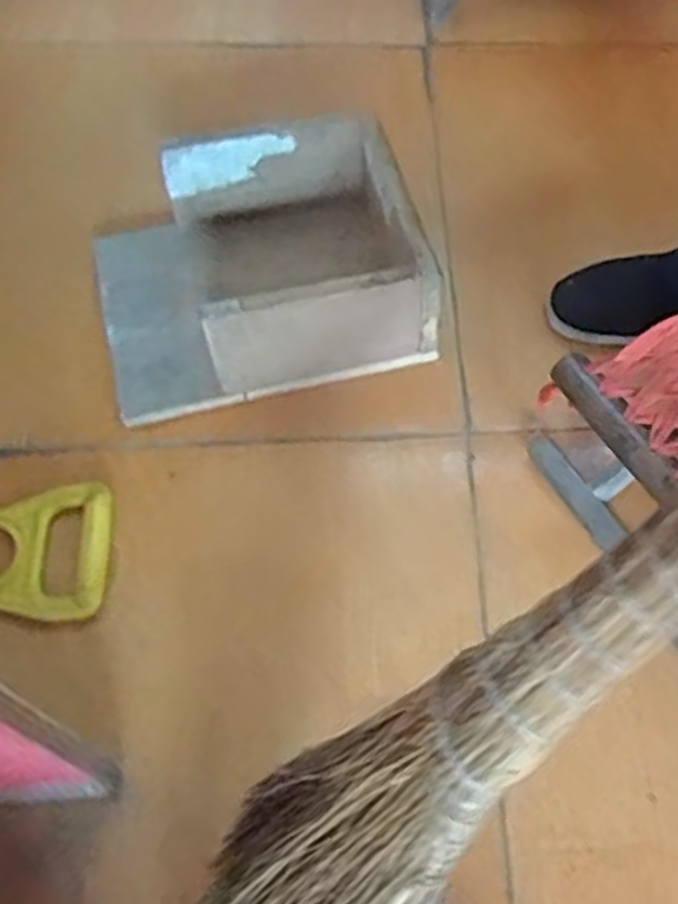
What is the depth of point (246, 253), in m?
0.753
